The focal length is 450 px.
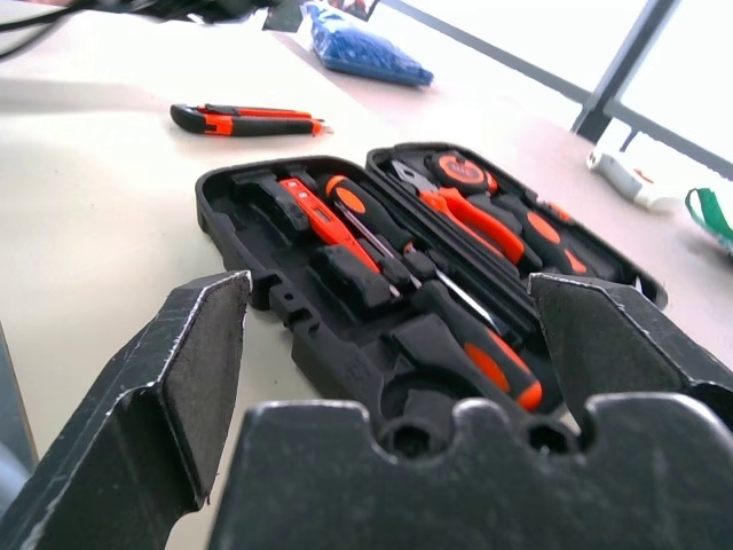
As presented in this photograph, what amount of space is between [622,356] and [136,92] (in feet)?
1.498

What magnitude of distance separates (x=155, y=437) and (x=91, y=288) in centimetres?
20.5

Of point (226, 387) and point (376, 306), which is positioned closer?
point (226, 387)

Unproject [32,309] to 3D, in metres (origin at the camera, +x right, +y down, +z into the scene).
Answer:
(-0.157, 0.018, 0.213)

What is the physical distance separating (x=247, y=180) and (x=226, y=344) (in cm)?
24.5

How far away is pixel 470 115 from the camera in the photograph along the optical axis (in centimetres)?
64.3

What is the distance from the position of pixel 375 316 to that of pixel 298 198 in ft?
0.341

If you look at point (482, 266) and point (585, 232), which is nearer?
point (482, 266)

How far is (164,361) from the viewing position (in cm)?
6.1

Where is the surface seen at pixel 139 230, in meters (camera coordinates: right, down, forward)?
(-0.135, -0.025, 0.274)

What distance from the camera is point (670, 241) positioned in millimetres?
503

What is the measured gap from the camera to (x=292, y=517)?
0.042 m

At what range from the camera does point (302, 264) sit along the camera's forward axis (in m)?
0.284

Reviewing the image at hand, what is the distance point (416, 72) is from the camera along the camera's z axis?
0.640 metres

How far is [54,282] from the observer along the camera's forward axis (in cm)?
22.8

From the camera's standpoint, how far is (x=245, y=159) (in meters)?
0.375

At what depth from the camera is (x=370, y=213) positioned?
12.63 inches

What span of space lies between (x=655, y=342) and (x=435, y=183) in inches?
13.22

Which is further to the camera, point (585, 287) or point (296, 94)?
point (296, 94)

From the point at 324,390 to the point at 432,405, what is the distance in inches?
2.02

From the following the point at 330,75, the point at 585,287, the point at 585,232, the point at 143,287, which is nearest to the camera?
the point at 585,287

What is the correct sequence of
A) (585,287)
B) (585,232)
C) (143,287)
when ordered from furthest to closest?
(585,232)
(143,287)
(585,287)

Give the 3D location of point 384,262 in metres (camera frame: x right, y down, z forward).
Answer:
(0.013, -0.005, 0.280)
